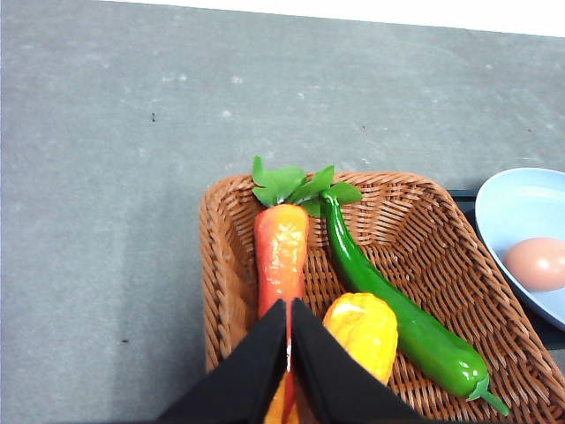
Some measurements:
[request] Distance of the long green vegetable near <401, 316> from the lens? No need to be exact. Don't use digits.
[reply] Two hundred seventy-one millimetres
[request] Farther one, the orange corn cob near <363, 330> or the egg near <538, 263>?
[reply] The egg
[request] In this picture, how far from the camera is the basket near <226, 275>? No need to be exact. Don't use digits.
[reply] Two hundred forty-three millimetres
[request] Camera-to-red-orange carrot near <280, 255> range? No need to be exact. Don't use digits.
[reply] Two hundred sixty-one millimetres
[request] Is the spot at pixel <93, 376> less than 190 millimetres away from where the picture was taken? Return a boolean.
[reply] False
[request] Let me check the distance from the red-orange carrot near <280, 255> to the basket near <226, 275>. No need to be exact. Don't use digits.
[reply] Thirty-eight millimetres
